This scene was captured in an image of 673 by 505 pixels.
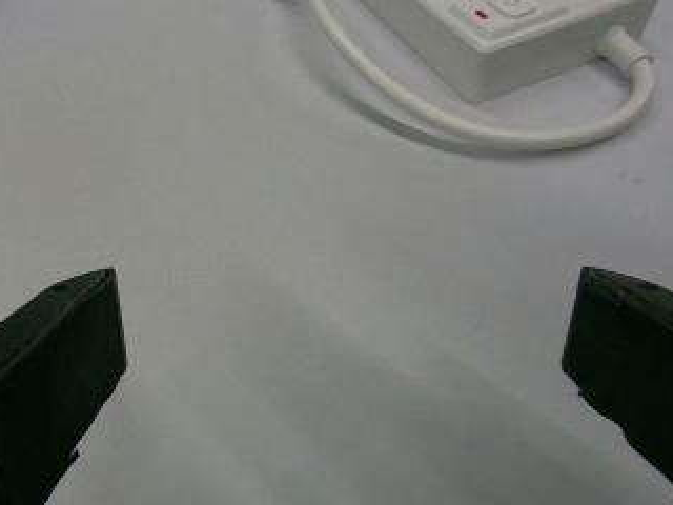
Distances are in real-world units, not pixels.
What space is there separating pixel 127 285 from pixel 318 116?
4.22 inches

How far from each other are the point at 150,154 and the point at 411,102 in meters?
0.112

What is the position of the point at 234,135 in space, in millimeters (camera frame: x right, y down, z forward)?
(-45, -51, 198)

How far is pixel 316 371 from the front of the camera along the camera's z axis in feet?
0.445

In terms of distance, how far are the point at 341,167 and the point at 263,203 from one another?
0.034 metres

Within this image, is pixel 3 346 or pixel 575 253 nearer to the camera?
pixel 3 346

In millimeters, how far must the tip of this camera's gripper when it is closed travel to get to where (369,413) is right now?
42

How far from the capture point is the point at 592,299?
0.086 metres

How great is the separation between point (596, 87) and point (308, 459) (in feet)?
0.618

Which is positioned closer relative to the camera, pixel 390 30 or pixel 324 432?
pixel 324 432

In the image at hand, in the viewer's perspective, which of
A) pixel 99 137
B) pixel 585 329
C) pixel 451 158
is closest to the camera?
pixel 585 329

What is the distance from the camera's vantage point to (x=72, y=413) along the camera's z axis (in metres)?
0.069

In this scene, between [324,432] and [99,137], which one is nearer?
[324,432]

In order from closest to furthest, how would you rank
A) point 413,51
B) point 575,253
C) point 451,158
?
point 575,253, point 451,158, point 413,51

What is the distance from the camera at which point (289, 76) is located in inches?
8.65

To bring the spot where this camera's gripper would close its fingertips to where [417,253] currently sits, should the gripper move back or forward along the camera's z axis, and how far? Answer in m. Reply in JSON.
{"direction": "forward", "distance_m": 0.045}

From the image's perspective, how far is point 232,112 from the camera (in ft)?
0.681

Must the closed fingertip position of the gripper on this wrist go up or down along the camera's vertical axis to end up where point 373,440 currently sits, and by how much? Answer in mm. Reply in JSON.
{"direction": "down", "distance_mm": 44}

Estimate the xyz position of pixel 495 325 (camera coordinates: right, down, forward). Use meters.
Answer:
(0.048, 0.022, 0.142)

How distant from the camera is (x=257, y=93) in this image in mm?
214

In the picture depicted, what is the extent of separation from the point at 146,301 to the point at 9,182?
0.100 m

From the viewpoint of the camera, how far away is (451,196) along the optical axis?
0.171 m

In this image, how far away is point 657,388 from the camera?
75 mm

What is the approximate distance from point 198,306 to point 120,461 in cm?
5.1

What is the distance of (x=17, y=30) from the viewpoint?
266 mm

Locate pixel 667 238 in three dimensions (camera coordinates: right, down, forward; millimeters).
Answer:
(107, -4, 157)

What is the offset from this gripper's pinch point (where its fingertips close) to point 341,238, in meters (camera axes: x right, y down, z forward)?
(0.002, -0.011, 0.050)
